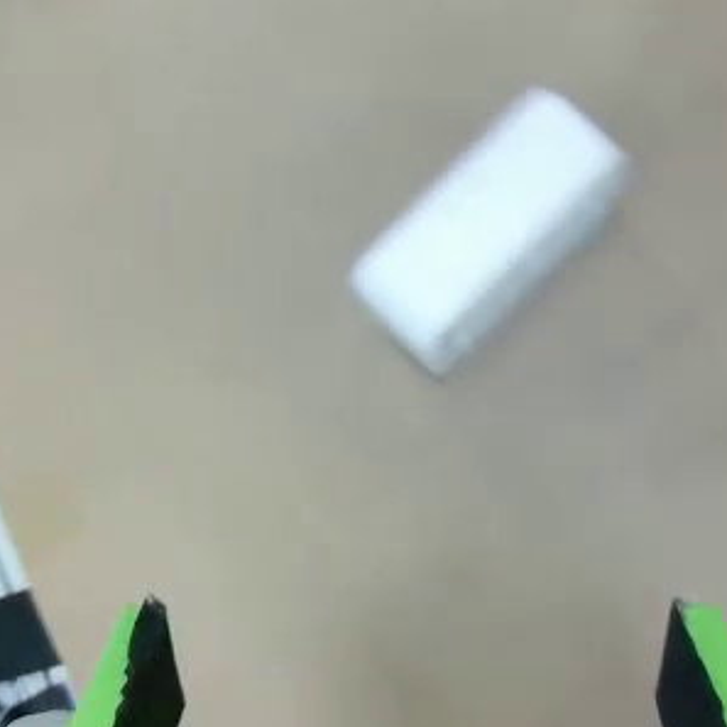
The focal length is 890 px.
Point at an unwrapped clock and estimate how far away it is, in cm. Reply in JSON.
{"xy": [488, 228], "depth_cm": 38.3}
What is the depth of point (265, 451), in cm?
45.1
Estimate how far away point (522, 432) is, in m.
0.432
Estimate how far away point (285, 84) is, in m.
0.498
